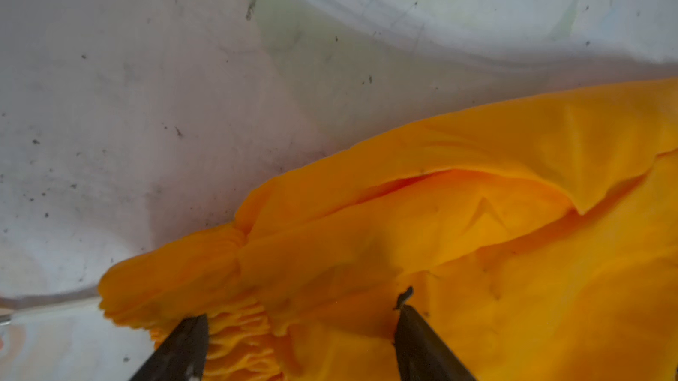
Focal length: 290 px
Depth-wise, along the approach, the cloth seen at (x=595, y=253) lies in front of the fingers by 4.2 cm.
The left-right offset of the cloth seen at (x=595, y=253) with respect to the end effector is 14.1 cm to the right.
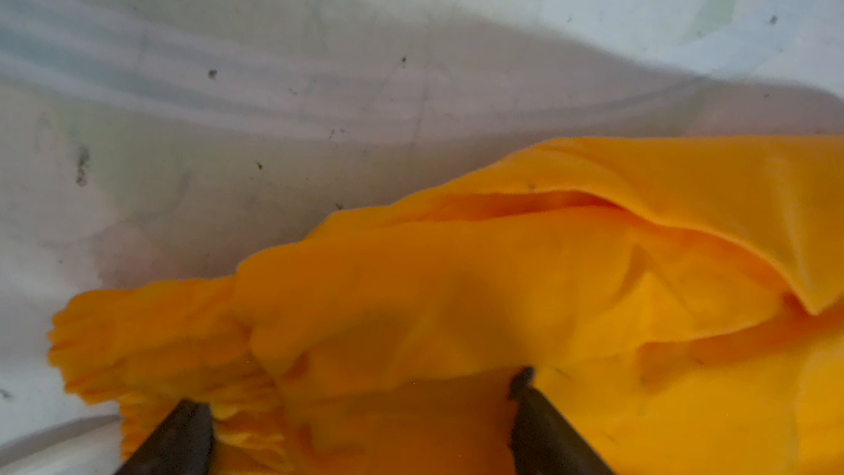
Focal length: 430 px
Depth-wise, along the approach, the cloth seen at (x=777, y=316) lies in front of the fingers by 2.1 cm.
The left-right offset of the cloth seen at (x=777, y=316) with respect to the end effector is 10.8 cm to the right.
